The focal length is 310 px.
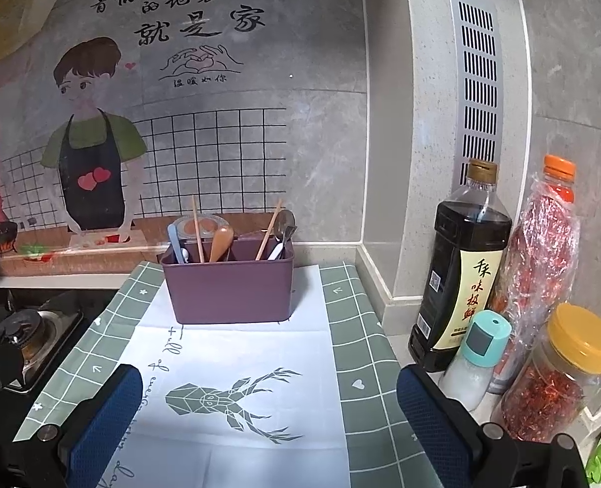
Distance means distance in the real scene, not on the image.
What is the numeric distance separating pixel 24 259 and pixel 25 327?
0.345m

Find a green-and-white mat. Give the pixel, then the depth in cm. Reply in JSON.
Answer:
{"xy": [251, 417], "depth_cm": 29.0}

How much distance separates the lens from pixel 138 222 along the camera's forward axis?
55.2 cm

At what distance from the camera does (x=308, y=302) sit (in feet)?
1.620

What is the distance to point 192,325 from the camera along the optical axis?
1.409 feet

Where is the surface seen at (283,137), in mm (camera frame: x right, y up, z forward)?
(-27, 187, 514)

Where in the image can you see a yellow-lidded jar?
(559, 377)

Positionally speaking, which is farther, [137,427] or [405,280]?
[405,280]

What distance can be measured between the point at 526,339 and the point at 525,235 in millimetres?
110

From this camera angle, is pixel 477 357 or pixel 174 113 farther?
pixel 174 113

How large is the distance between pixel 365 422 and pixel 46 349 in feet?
1.538

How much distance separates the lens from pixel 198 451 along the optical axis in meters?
0.241

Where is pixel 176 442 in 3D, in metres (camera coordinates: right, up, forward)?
(-0.124, -0.202, 0.247)

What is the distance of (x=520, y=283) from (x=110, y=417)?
0.349 metres

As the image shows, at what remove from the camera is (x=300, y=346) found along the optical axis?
403mm

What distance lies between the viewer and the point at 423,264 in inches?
15.77

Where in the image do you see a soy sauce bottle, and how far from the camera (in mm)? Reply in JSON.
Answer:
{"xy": [463, 268], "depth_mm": 293}

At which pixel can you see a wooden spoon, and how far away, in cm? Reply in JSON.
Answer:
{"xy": [221, 242], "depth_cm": 46.2}

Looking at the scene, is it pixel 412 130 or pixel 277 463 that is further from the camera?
pixel 412 130

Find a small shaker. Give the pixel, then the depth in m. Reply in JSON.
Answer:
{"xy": [477, 358], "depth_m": 0.262}

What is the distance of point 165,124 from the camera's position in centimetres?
48.4

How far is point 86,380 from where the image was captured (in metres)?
0.296

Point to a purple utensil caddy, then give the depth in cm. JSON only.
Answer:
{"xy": [232, 290], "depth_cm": 41.9}
